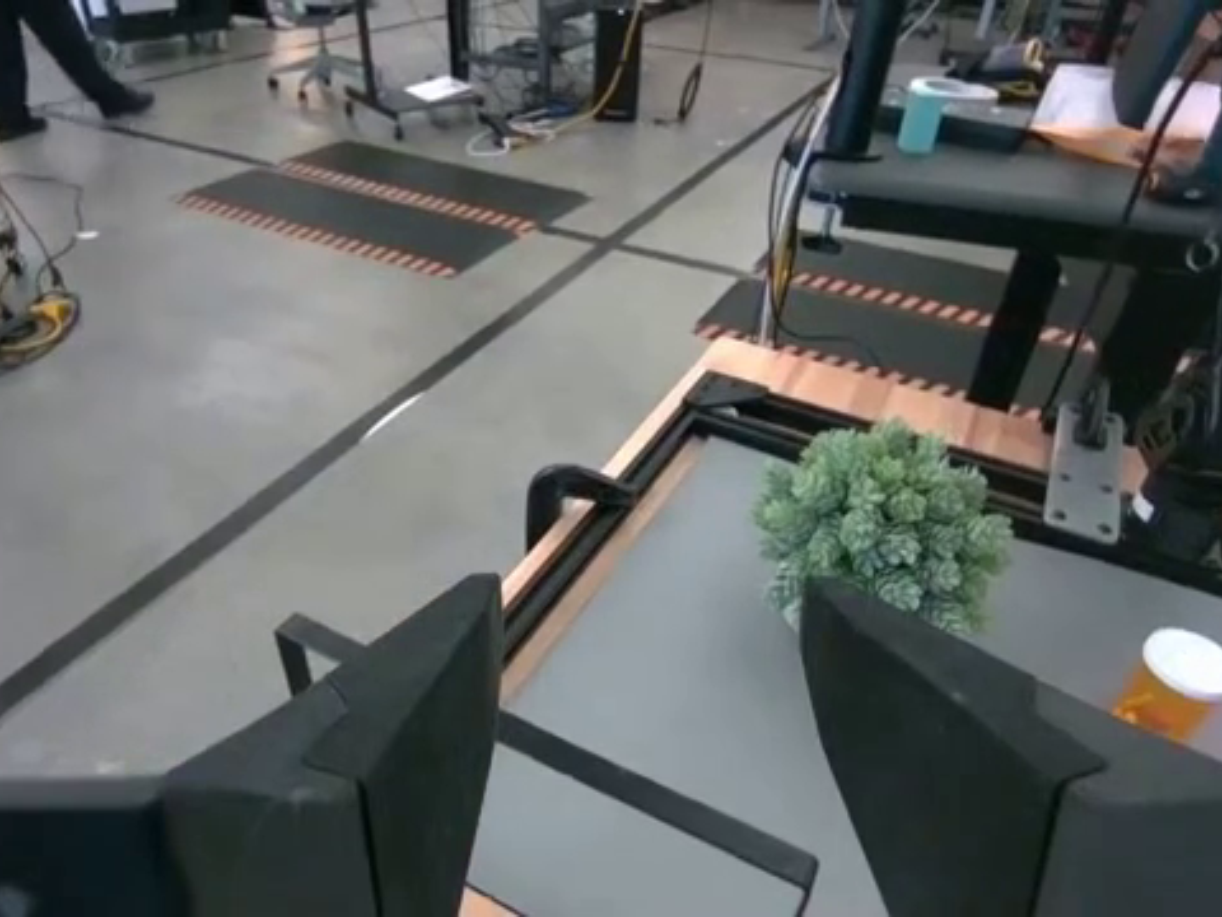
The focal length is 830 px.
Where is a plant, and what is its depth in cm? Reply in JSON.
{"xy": [874, 520], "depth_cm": 44.7}
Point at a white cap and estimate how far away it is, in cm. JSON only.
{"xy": [1192, 663], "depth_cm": 44.6}
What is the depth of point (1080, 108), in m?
0.905
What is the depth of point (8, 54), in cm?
370.2
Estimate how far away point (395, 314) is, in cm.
260.7
